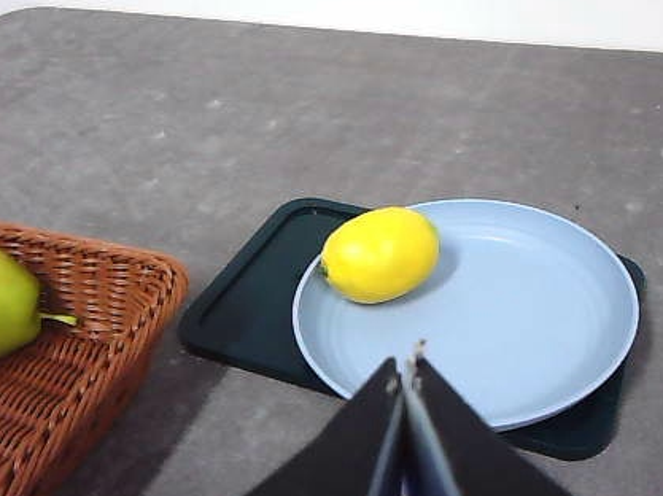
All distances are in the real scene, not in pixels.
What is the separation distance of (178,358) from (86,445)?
81mm

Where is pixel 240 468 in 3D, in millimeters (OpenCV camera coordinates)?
(-46, 114, 381)

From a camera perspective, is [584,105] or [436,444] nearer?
[436,444]

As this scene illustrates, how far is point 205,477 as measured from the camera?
38.0 cm

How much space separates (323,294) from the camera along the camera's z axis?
1.472ft

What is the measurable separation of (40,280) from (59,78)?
0.413 metres

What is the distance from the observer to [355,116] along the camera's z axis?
670mm

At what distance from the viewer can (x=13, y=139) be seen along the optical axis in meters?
0.706

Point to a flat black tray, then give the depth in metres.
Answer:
[258, 293], 0.481 metres

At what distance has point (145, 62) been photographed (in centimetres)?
82.2

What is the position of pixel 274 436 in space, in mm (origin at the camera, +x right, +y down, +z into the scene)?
(-30, 102, 394)

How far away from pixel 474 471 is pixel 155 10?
94.4 centimetres

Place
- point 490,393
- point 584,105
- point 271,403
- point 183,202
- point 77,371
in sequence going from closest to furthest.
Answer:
point 490,393 < point 271,403 < point 77,371 < point 183,202 < point 584,105

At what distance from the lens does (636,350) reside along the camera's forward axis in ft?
1.326

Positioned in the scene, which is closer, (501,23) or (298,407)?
(298,407)

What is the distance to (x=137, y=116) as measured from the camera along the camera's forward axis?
71.8 cm

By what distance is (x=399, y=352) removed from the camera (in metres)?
0.418

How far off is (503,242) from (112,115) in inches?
16.90
